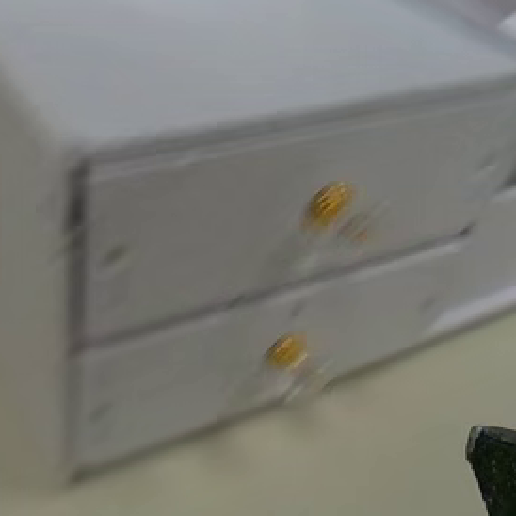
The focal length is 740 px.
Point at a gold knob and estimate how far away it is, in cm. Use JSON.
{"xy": [334, 198], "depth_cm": 20.8}
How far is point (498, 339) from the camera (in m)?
0.308
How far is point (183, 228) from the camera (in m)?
0.186
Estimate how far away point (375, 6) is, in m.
0.242
